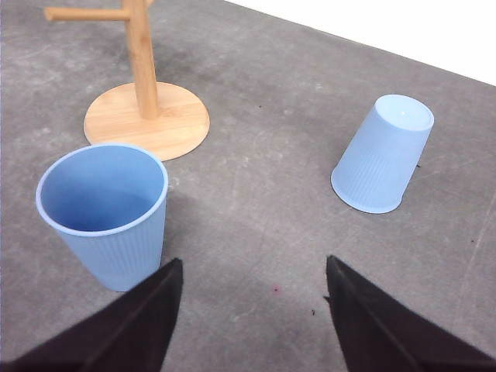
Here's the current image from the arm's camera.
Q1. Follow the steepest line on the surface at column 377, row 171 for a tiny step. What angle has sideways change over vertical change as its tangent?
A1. approximately 6°

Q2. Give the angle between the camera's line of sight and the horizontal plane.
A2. approximately 49°

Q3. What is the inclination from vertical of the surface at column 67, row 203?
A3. approximately 4°

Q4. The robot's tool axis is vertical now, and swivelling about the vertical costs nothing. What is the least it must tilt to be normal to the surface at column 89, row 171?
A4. approximately 83°

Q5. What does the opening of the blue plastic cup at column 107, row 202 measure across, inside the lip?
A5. approximately 77mm

